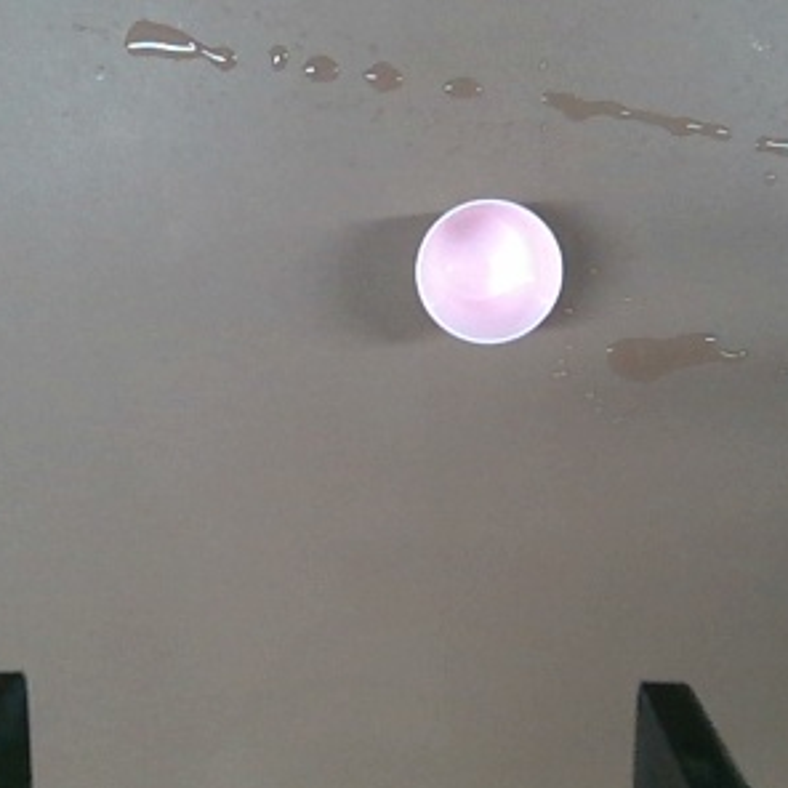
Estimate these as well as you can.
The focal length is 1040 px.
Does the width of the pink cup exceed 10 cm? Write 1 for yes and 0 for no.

0

